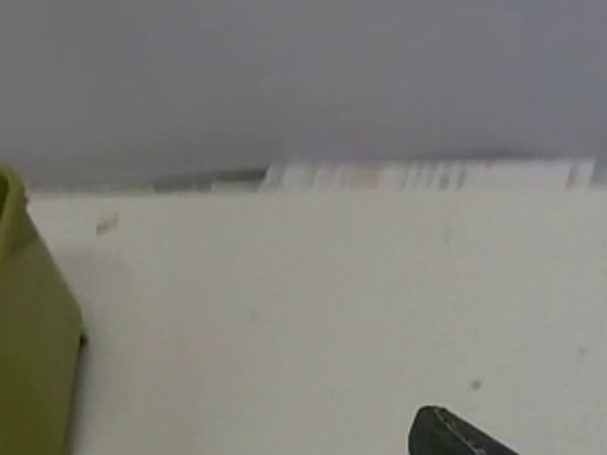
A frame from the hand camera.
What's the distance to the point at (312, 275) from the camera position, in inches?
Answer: 27.5 in
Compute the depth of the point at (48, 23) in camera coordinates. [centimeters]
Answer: 84.2 cm
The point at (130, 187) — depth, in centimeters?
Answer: 95.0 cm
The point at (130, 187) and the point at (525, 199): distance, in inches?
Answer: 18.4 in
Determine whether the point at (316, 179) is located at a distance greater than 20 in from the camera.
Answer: yes
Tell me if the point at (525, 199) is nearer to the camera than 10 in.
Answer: no
